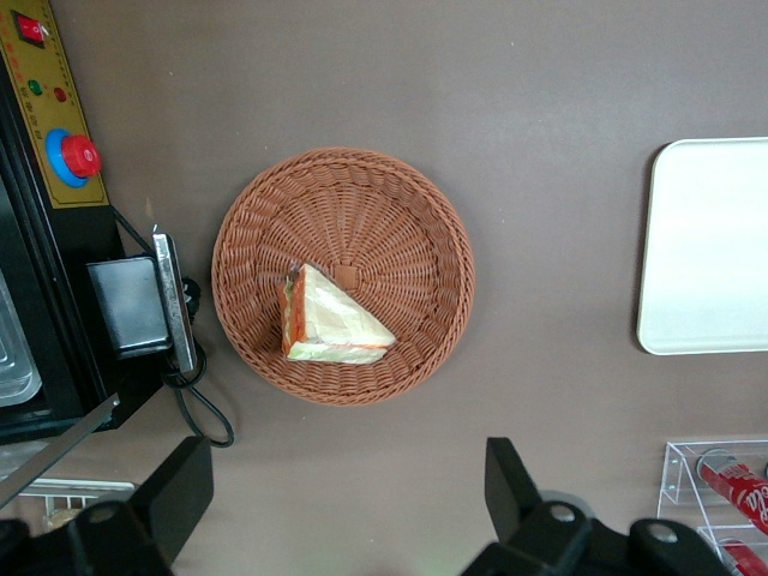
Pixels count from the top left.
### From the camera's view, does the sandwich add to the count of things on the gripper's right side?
no

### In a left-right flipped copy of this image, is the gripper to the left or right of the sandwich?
left

